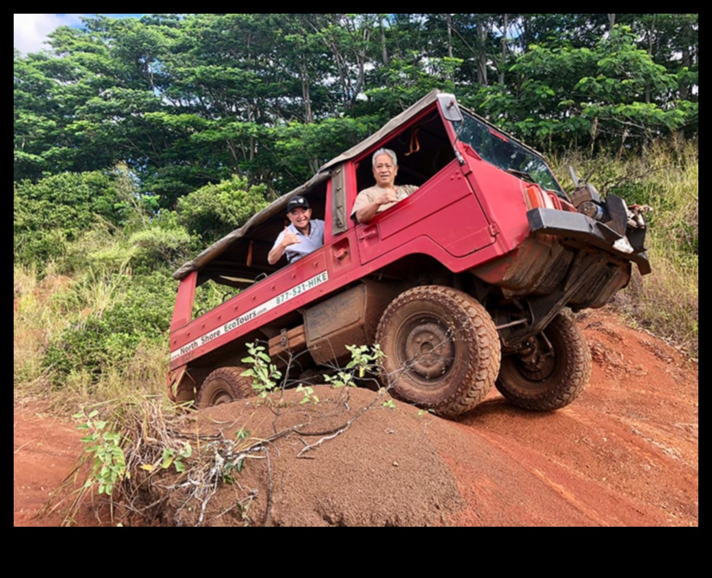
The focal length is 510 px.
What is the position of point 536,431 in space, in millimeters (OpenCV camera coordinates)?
(1415, 1122, 3963)

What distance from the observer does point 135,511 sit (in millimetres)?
2447

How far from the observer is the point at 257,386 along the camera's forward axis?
9.32ft

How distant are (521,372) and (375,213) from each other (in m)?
2.00

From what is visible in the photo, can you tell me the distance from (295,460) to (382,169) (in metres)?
2.56

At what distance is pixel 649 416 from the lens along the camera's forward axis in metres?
4.98

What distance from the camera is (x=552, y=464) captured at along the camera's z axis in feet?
10.7

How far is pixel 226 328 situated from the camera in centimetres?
559

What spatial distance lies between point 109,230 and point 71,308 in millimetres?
5742

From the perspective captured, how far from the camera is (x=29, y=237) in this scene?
1598 centimetres

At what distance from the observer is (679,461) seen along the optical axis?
3756 mm

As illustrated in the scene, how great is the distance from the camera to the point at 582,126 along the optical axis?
10.5 meters

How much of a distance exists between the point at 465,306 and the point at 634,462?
1.63 m

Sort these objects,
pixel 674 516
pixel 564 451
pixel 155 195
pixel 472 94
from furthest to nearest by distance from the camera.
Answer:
pixel 155 195
pixel 472 94
pixel 564 451
pixel 674 516

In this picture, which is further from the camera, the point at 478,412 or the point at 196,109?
the point at 196,109

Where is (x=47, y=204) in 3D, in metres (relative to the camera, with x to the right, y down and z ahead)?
(-10.39, -2.86, 17.03)

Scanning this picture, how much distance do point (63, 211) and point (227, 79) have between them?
8040mm

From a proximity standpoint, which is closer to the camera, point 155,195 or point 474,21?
point 474,21

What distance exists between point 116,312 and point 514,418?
8.64 meters

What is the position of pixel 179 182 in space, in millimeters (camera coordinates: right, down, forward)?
(-7053, -4256, 20141)

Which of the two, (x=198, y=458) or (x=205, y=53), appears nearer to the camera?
(x=198, y=458)

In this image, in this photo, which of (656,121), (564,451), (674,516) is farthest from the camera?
(656,121)

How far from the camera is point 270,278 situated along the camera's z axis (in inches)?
197
